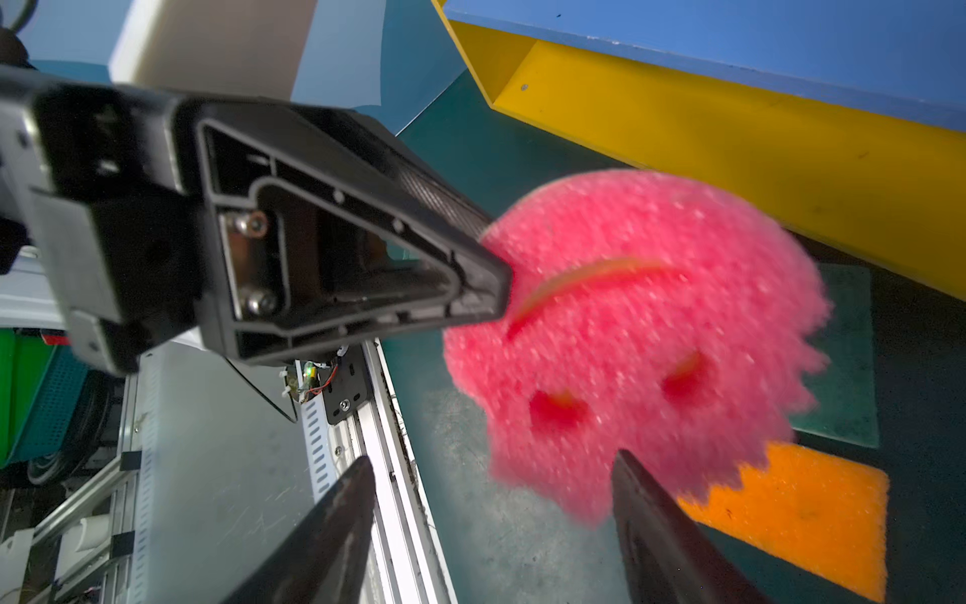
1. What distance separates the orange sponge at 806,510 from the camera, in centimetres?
The camera is 21.8 cm from the orange sponge at 806,510.
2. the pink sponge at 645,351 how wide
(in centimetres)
roughly 8.1 cm
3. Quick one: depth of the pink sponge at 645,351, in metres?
About 0.091 m.
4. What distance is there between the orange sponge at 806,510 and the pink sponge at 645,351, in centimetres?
Best guess: 24.1 cm.
